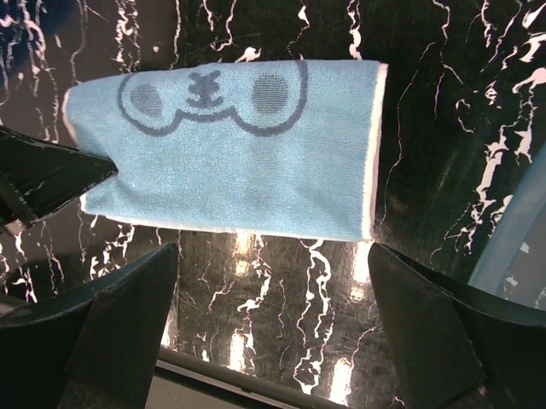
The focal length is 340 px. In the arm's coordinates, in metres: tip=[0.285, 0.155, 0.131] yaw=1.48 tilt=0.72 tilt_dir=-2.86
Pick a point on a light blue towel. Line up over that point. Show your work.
Light blue towel: pixel (264, 148)
Where the gripper would land: (316, 207)
Error right in the picture ≈ -0.039 m
Error up in the picture ≈ 0.043 m
Picture right, in the arm's axes = (cos(yaw), sin(yaw)) = (cos(1.48), sin(1.48)) = (0.091, 0.996)
Picture up, in the arm's axes = (-sin(yaw), cos(yaw)) = (-0.996, 0.091)
Move = error right × picture right + error up × picture up = -0.039 × (0.091, 0.996) + 0.043 × (-0.996, 0.091) = (-0.046, -0.035) m
Goal = tip + move = (0.285, 0.155) + (-0.046, -0.035) = (0.239, 0.120) m
Length of the move = √((-0.046)² + (-0.035)²) = 0.058 m
Lined up before the move (within 0.02 m)? 0.058 ≥ 0.02, so no
